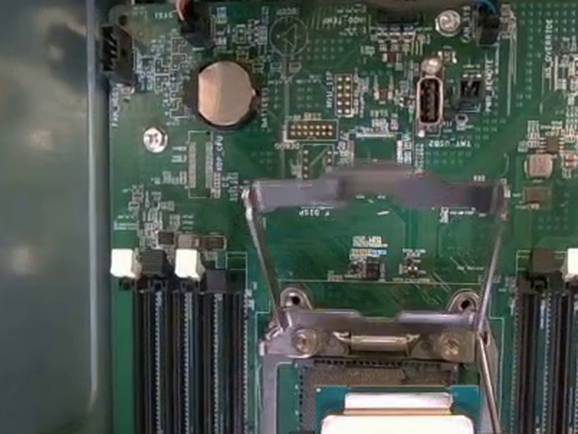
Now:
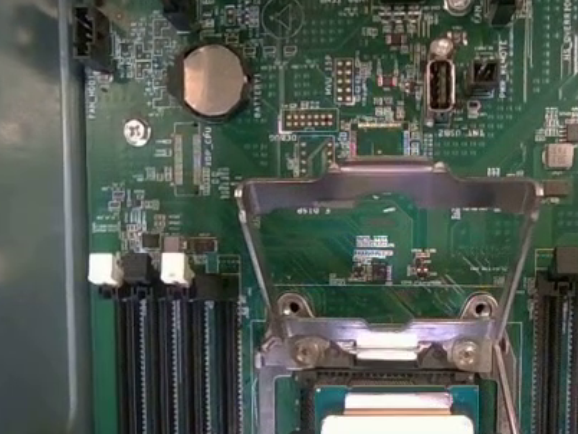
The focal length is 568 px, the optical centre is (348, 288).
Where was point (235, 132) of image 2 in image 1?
[243, 141]
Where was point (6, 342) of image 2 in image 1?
[38, 327]
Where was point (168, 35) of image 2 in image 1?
[185, 51]
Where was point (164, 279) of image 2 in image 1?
[178, 273]
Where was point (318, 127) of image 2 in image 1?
[319, 136]
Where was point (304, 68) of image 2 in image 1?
[307, 82]
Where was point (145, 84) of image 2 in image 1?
[163, 95]
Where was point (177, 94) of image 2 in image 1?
[192, 105]
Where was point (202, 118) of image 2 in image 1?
[213, 127]
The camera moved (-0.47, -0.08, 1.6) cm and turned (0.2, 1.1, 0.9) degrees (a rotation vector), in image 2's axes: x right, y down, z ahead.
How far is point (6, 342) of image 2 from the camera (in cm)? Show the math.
Match in image 1: (38, 327)
Lens distortion: small
Without the rotation = (38, 327) rotated by (-0.2, -1.1, -0.9) degrees = (24, 334)
Shift in x = 24 − 6 = 18 px
Pixels from centre = 24 − 348 = -324 px
Depth = (focal length × move right − pixels from centre × move ahead) ÷ shift = (568 × (-0.47) − (-324) × 1.6) ÷ 18 = (-266.96 − (-518.4)) ÷ 18 = 251.44 ÷ 18 = 14.0 cm
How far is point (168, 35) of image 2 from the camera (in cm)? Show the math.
Match in image 1: (185, 51)
Lens distortion: small
Without the rotation = (185, 51) rotated by (-0.2, -1.1, -0.9) degrees = (170, 55)
Shift in y = 55 − 35 = 20 px
Pixels from centre = 55 − 288 = -233 px
Depth = (focal length × move down − pixels from centre × move ahead) ÷ shift = (568 × (-0.08) − (-233) × 1.6) ÷ 20 = (-45.44 − (-372.8)) ÷ 20 = 327.36 ÷ 20 = 16.4 cm
